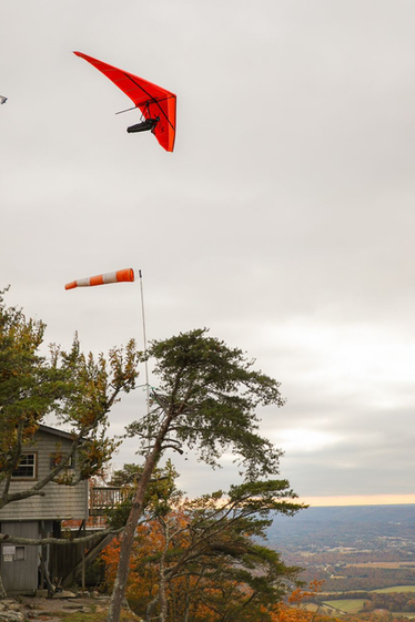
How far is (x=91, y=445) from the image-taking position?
20.9 m

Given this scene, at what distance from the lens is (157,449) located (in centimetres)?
1955

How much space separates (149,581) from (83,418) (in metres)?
15.0

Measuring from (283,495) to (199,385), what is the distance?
502 cm

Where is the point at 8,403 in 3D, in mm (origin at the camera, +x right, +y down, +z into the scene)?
(-6440, 3040, 19182)

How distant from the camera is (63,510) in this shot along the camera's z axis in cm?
2613

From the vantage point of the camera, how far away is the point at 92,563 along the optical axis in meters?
31.1

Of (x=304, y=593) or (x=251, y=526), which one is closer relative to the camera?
(x=251, y=526)

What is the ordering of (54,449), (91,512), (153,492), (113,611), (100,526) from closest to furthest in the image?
(113,611) → (153,492) → (54,449) → (91,512) → (100,526)

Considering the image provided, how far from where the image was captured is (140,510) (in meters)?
19.3

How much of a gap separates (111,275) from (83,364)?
7.60 m

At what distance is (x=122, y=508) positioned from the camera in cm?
2717

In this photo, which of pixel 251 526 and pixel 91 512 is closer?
pixel 251 526

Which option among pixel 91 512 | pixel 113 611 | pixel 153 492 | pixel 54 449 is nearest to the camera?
pixel 113 611

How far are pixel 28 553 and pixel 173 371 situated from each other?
1191 centimetres

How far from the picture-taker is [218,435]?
62.3 ft

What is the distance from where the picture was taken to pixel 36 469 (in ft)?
85.4

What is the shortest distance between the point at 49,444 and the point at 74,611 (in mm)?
7609

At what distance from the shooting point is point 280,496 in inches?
804

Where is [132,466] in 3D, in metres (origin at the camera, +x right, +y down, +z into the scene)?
(-3.03, 6.39, 23.74)

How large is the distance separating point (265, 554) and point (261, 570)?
483cm

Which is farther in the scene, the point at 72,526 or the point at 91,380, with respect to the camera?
the point at 72,526

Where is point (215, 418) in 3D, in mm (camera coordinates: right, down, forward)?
(282, 3524, 18750)
